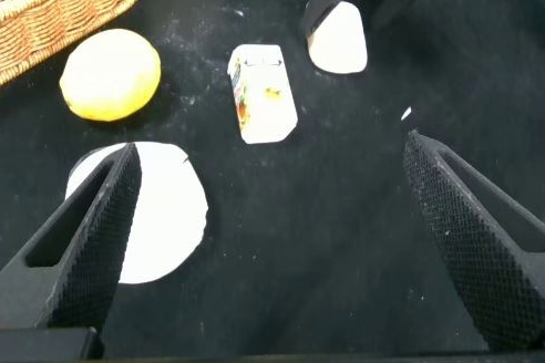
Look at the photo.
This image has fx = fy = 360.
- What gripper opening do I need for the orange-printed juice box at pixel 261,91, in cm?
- 5.1 cm, roughly.
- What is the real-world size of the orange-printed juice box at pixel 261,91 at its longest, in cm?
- Roughly 8.9 cm.
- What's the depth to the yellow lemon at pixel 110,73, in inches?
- About 10.5 in from the camera.
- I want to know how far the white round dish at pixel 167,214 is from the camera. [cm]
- 26.4 cm from the camera.
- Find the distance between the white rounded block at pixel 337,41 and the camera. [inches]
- The camera is 15.0 in from the white rounded block at pixel 337,41.
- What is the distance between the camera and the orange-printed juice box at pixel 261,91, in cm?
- The camera is 30.5 cm from the orange-printed juice box at pixel 261,91.
